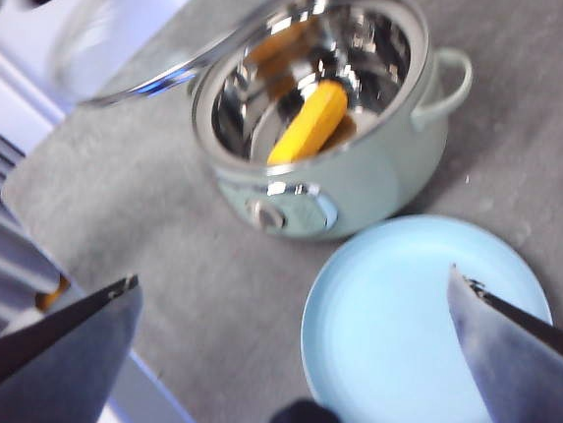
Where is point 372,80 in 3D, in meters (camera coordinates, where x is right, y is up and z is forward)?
(0.103, 0.148, 0.493)

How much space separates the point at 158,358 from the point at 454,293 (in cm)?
41.1

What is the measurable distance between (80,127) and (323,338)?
614 millimetres

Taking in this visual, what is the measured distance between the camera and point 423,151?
39.5cm

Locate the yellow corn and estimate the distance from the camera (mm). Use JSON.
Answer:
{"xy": [310, 121], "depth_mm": 451}

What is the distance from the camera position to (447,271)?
15.50 inches

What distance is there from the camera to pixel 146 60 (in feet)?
2.73

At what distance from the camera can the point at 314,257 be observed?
0.46m

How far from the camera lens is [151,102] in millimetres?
749

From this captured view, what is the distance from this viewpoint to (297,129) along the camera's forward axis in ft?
1.49

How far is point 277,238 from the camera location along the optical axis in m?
0.50

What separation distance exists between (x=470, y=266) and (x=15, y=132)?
143.1 centimetres

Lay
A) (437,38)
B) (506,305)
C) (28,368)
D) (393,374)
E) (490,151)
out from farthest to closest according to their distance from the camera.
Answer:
(437,38) → (490,151) → (393,374) → (506,305) → (28,368)

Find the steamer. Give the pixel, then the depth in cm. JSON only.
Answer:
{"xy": [370, 187], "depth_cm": 38.2}

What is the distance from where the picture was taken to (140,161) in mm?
673

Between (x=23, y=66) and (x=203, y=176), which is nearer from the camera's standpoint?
(x=203, y=176)

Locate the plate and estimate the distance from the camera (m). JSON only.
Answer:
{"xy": [408, 322], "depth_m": 0.385}

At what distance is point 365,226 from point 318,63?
203 mm

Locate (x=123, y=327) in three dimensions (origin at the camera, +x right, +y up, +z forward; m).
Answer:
(-0.040, -0.030, 0.116)

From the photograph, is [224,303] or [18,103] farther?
[18,103]
